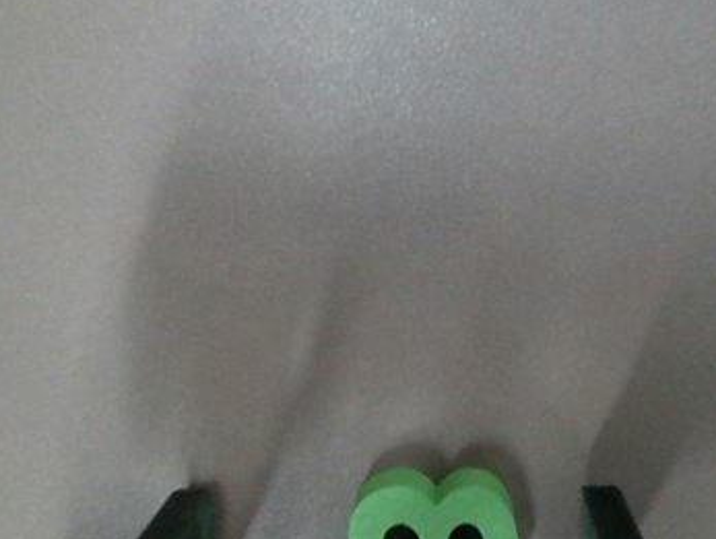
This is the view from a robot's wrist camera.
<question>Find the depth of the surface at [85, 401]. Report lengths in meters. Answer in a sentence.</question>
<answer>It's roughly 0.159 metres from the lens.</answer>
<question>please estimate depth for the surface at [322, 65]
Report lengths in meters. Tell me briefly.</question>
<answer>0.144 metres.</answer>
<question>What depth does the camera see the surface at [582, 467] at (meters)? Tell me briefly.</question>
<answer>About 0.152 metres from the camera.</answer>
